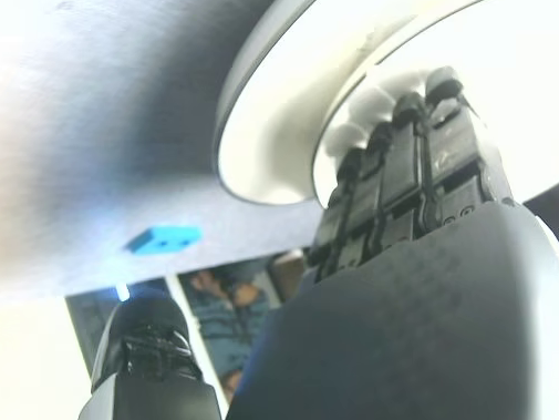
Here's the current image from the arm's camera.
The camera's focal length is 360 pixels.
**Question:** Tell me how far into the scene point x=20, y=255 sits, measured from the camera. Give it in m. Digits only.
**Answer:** 0.204

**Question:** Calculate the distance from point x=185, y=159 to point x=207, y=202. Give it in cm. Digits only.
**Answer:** 6.3

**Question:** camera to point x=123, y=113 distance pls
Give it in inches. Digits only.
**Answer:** 5.5

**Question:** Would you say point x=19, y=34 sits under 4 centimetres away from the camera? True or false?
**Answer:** False.

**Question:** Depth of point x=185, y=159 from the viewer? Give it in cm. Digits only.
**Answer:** 18.6

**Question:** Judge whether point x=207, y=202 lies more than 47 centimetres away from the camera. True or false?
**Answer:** False.

